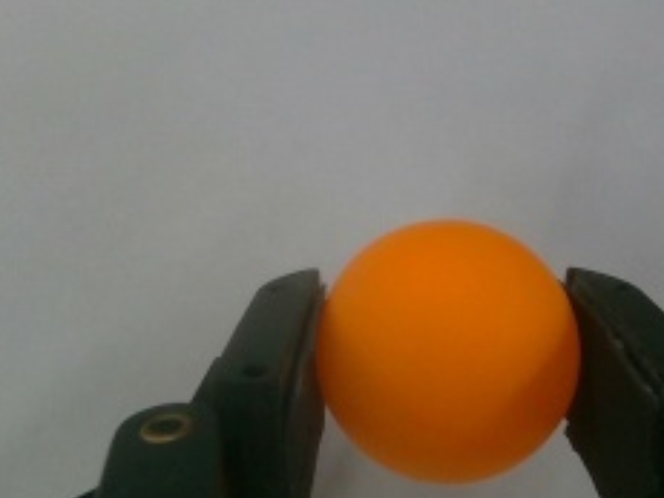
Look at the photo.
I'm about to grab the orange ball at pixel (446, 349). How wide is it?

Measured across, the orange ball at pixel (446, 349) comes to 3.5cm.

